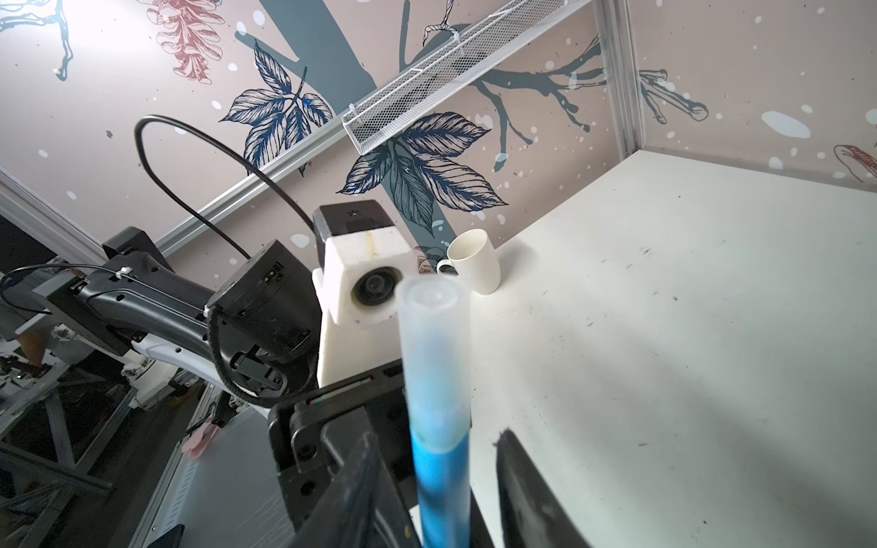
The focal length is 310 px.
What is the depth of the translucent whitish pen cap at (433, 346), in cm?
6.9
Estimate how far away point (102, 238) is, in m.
0.544
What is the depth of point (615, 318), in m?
0.438
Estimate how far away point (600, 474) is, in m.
0.325
